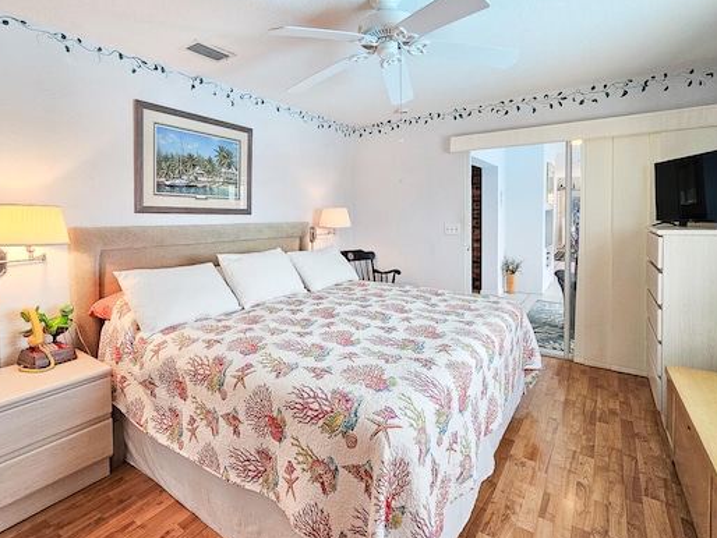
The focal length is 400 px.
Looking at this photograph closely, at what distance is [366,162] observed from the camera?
477cm

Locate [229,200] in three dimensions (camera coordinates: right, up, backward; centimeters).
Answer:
(-110, 59, -328)

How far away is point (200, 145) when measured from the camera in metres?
3.00

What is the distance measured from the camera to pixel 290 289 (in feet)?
9.63

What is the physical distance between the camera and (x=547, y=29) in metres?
2.38

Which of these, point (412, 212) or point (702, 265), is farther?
point (412, 212)

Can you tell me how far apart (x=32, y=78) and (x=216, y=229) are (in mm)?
1447

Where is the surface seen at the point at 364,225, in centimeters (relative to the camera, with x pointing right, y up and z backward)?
(6, 55, -490)

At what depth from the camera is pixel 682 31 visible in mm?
2470

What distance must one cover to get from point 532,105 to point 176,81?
3103 mm

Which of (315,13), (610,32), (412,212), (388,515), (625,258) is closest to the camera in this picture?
(388,515)

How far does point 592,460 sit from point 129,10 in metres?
3.46

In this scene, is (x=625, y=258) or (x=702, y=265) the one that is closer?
(x=702, y=265)

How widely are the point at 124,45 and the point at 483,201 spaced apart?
518 cm

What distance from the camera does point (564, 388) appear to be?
3198 millimetres

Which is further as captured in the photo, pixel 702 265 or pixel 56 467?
pixel 702 265

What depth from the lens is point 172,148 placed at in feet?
9.20

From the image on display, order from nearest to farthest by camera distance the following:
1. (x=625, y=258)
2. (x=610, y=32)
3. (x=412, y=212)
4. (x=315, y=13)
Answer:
1. (x=315, y=13)
2. (x=610, y=32)
3. (x=625, y=258)
4. (x=412, y=212)

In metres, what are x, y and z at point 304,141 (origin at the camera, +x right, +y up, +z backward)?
(-0.57, 1.35, -4.09)

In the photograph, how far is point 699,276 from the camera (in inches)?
93.3

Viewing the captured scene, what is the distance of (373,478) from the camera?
1179 millimetres

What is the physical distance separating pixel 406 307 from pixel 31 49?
2614mm

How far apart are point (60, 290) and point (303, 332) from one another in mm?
1499
